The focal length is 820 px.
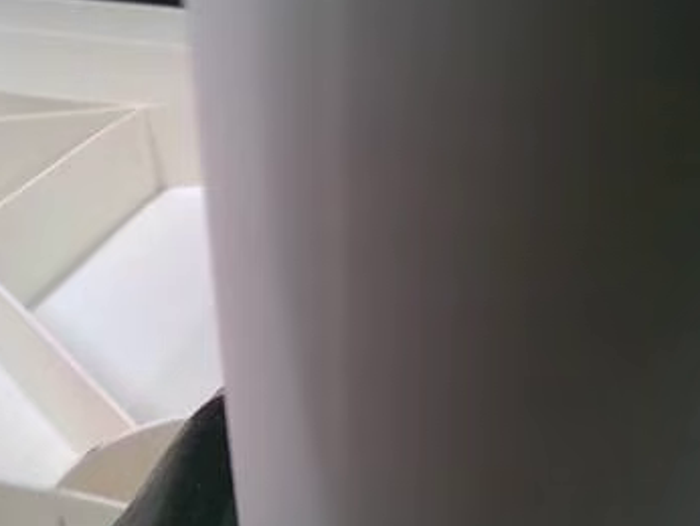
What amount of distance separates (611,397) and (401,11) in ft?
0.081

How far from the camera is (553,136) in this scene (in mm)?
42

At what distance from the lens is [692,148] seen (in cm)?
4.1

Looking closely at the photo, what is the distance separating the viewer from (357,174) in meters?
0.047

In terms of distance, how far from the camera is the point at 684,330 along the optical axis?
0.045 m

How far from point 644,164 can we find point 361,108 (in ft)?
0.050

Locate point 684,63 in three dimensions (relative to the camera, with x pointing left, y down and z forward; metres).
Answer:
(-0.016, -0.010, 0.040)

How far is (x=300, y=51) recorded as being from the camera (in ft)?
0.150

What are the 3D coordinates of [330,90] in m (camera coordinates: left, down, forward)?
(0.001, -0.009, 0.046)

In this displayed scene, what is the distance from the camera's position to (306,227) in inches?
2.00

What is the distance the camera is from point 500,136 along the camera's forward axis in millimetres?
43

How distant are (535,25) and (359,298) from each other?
0.73 inches

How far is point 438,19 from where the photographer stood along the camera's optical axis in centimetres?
4.2

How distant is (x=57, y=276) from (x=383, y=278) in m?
0.199

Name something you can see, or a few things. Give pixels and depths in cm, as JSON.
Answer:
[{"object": "leg", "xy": [599, 308], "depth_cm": 4.5}]
